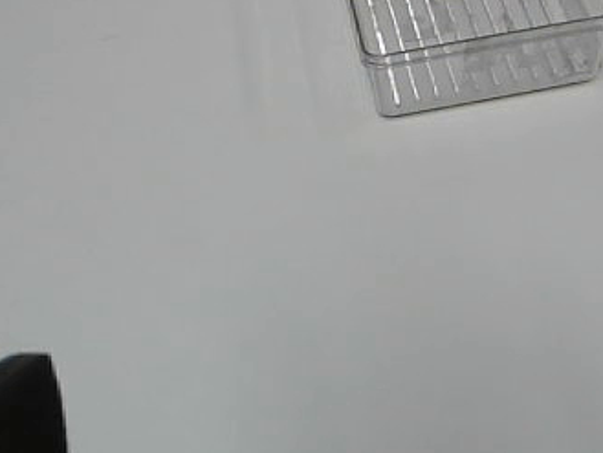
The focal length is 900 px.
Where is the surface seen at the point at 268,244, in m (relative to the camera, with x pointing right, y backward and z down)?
(-0.015, -0.436, 0.009)

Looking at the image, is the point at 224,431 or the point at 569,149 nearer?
the point at 224,431

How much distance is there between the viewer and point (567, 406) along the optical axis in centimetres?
36.7

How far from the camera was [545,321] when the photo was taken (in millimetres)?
392

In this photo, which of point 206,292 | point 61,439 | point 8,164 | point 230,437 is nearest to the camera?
point 61,439

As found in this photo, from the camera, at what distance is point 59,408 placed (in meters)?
0.12

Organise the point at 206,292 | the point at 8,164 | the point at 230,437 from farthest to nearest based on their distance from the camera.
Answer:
the point at 8,164, the point at 206,292, the point at 230,437

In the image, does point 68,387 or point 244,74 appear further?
point 244,74

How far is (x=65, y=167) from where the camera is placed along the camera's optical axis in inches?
18.99

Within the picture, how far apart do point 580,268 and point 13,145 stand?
29.9 centimetres

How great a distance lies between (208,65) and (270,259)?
14.2cm

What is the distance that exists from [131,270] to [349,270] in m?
0.10

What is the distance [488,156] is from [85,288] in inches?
8.05

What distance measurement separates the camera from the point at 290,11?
535 millimetres

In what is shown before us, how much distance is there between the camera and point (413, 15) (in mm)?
520

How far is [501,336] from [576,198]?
8.6cm

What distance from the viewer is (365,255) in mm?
425

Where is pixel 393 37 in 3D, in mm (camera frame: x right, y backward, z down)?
(52, -511, -108)

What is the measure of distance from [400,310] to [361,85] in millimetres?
145

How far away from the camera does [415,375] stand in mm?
385

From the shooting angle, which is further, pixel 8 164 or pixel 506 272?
pixel 8 164

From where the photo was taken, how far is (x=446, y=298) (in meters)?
0.41

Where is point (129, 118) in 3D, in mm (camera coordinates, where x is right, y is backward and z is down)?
(-92, -499, -59)
